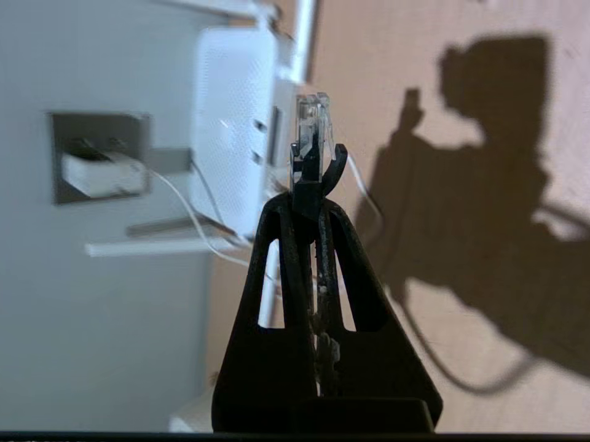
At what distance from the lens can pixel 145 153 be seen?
1.442ft

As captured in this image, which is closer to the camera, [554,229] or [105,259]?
[554,229]

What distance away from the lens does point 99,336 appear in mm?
462

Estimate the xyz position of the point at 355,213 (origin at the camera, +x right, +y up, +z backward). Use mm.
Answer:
(55, 7, -376)

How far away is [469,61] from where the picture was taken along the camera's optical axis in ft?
0.95

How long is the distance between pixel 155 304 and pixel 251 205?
0.647ft

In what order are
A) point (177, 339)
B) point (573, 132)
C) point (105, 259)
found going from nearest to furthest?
1. point (573, 132)
2. point (105, 259)
3. point (177, 339)

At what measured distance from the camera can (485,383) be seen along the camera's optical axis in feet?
1.07

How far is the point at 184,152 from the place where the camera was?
0.48 m

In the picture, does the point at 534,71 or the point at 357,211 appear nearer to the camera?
the point at 534,71

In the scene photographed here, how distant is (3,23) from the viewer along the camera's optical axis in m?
0.30

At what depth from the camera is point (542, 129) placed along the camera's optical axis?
270 millimetres

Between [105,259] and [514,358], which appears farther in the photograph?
[105,259]

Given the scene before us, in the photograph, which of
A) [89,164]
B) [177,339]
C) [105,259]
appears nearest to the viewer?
[89,164]

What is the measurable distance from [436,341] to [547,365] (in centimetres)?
8.0

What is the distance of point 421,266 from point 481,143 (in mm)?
109

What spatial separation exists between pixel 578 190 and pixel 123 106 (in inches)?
15.56

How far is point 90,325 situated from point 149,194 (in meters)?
0.17

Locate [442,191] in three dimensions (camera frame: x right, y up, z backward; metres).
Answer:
(0.113, 0.023, -0.320)

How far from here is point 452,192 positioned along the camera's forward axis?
0.32 meters

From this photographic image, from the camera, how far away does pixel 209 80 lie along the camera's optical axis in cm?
43.5

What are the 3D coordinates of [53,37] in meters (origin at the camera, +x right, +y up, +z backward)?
(-0.211, 0.160, -0.336)

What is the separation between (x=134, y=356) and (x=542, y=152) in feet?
1.63
